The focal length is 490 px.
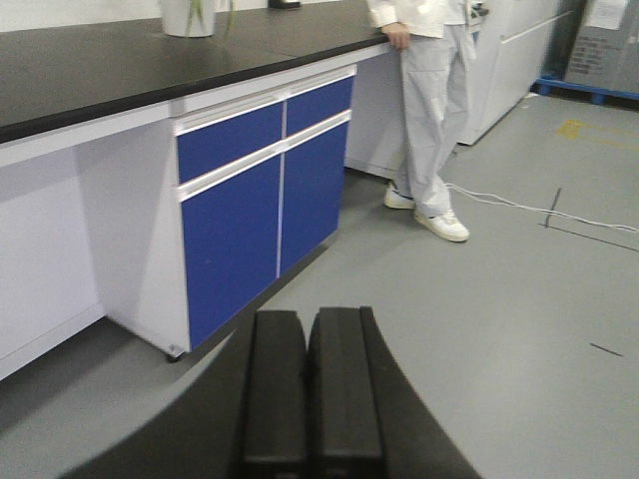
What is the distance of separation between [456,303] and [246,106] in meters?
0.956

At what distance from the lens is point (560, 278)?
1.780 metres

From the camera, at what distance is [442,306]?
160.1 centimetres

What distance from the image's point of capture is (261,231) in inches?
54.74

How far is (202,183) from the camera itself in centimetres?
111.5

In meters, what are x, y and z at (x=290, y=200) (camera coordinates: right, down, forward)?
(-0.051, -0.057, 1.481)

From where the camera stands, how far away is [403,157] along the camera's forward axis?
2.125 m

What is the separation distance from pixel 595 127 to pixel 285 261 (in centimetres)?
292.3

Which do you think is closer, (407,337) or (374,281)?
(407,337)

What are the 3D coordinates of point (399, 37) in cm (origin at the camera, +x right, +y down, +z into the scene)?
(30.8, -60.4, 163.6)

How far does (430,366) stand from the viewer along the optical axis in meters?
1.364

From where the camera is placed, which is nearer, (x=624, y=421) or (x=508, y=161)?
(x=624, y=421)

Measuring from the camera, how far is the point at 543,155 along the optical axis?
9.618ft

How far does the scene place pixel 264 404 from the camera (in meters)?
0.091

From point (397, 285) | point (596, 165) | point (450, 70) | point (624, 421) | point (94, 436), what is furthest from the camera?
point (596, 165)

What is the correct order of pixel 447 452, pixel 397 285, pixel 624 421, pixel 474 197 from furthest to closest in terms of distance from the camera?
1. pixel 474 197
2. pixel 397 285
3. pixel 624 421
4. pixel 447 452

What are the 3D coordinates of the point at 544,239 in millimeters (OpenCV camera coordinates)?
(981, 82, 2039)

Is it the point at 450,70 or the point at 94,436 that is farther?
the point at 450,70

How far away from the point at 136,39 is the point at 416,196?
1.202 m

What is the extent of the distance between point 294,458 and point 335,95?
1507mm

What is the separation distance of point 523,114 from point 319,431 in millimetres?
4038

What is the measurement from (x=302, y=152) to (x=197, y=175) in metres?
0.437

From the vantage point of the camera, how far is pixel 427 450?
0.247ft
